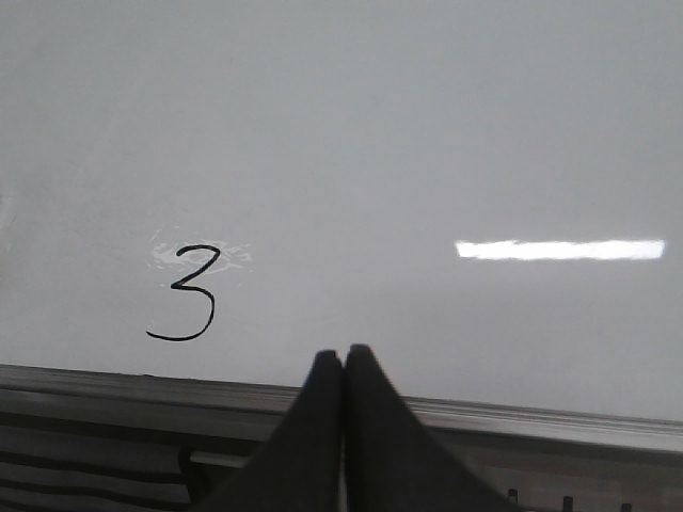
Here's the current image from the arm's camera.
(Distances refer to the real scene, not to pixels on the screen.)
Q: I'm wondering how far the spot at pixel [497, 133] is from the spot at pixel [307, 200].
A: around 0.136 m
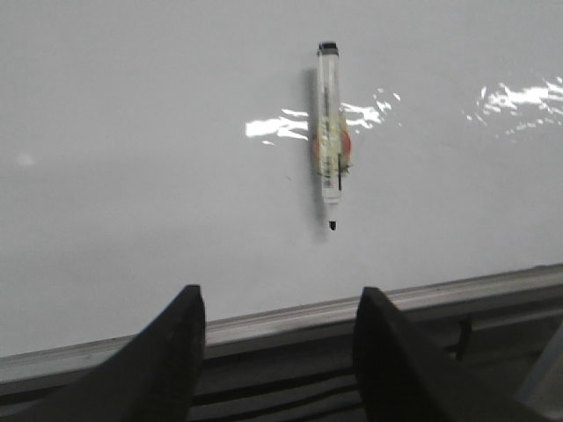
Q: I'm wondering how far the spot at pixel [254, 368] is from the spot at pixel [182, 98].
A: around 0.272 m
